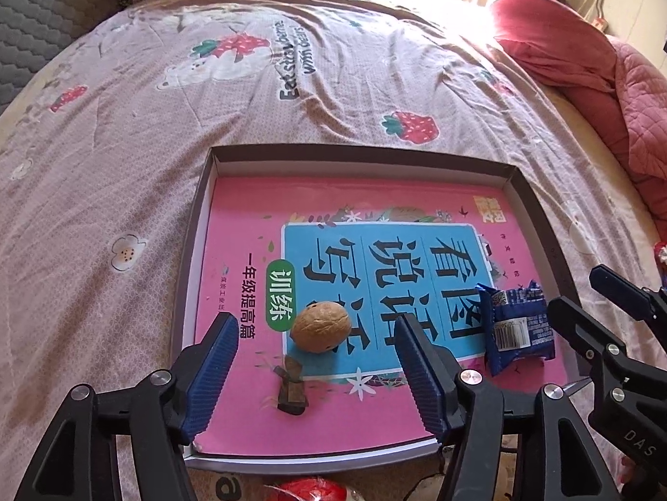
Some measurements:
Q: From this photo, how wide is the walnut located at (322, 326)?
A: about 3.4 centimetres
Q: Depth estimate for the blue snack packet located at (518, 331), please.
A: about 16.6 centimetres
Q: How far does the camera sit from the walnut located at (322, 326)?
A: about 15.9 centimetres
